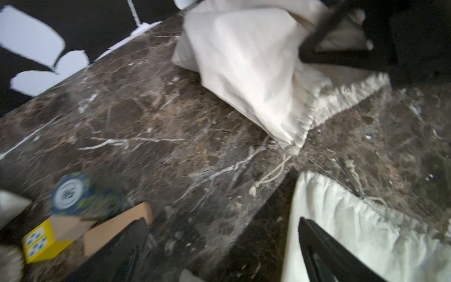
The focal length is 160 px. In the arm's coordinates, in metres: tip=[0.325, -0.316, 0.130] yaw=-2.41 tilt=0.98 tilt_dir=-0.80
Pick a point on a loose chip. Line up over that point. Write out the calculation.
Loose chip: at (78, 192)
Spot straight below the gripper: (227, 228)
Offset right in the image ≈ -0.145 m
Offset up in the image ≈ 0.029 m
Image right, in the arm's axes = (cos(yaw), sin(yaw)) = (cos(-2.41), sin(-2.41)) = (-0.744, -0.668)
Image up, in the arm's axes = (-sin(yaw), cos(yaw)) = (0.668, -0.744)
Move = offset right × image right + offset up × image up = -0.145 × (-0.744, -0.668) + 0.029 × (0.668, -0.744) = (0.127, 0.075) m
Target = tip + move = (0.325, -0.316) + (0.127, 0.075) = (0.452, -0.241) m
Distance to move = √(0.127² + 0.075²) = 0.147 m
Already lined up (within 0.02 m)? 0.147 ≥ 0.02, so no
